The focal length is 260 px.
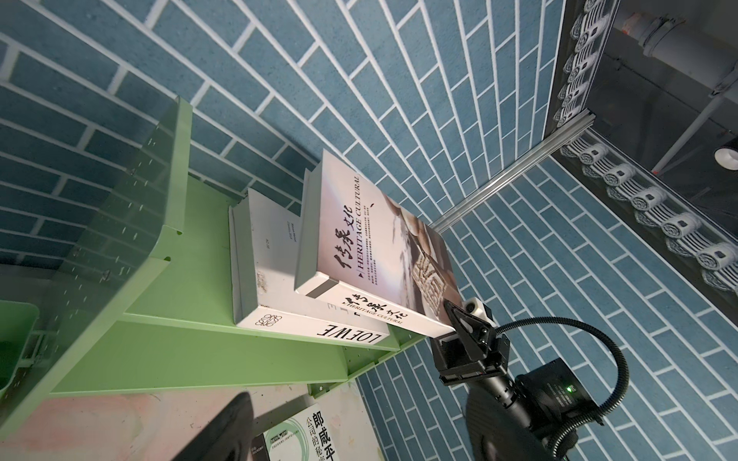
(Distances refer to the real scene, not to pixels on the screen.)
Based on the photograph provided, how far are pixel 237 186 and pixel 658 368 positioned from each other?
923 millimetres

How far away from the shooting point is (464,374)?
0.353 metres

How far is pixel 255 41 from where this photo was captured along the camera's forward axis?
0.291m

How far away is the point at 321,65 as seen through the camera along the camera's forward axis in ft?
1.112

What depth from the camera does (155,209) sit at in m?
0.190

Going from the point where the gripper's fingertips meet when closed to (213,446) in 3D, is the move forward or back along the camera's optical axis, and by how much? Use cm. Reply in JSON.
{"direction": "back", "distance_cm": 2.6}

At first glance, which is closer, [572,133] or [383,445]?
[572,133]

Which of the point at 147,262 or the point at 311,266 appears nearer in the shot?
the point at 147,262

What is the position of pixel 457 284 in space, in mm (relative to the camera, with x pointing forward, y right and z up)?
(809, 310, -95)

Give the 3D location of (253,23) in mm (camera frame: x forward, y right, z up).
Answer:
(279, -113, 231)

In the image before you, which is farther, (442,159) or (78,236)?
(442,159)

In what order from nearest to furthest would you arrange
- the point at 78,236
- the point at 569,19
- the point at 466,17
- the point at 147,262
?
the point at 147,262 < the point at 466,17 < the point at 78,236 < the point at 569,19

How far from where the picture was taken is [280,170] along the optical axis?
1.460 ft

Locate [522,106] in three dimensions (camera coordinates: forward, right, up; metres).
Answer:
(0.580, 0.368, 0.305)

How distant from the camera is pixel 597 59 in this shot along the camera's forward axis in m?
0.553

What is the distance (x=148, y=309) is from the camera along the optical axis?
8.52 inches

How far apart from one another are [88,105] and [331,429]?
2.365ft

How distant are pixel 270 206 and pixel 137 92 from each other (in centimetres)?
17.8

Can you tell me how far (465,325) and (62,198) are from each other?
0.575 meters

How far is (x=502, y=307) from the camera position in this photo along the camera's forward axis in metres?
0.733

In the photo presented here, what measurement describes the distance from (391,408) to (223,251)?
0.761 metres

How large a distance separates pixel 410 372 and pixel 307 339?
0.588 meters

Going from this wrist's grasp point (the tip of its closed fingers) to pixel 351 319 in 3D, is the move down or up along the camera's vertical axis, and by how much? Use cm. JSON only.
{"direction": "down", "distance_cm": 4.3}

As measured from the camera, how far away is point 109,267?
0.707 ft

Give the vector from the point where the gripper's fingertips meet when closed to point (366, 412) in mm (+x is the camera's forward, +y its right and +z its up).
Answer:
(713, 24, -415)

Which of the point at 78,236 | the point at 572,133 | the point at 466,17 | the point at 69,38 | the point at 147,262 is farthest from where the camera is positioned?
the point at 572,133

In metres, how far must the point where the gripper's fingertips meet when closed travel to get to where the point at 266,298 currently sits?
0.201
